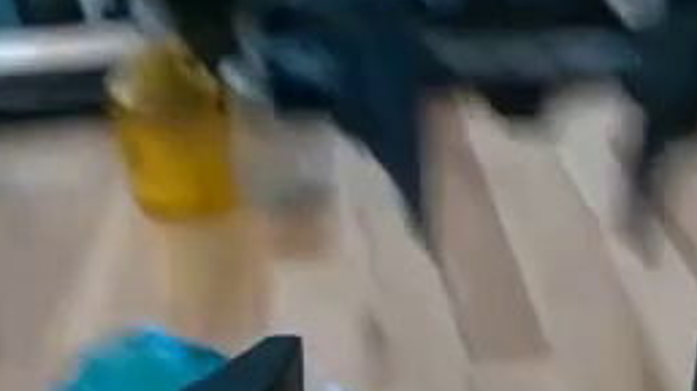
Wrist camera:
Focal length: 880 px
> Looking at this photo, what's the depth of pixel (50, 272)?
50.0 cm
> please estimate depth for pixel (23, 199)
57.4 cm
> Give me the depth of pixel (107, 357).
29.2 cm
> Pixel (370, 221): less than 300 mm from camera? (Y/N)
N
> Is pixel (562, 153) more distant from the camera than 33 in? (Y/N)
N
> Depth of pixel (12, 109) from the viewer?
66.6 cm
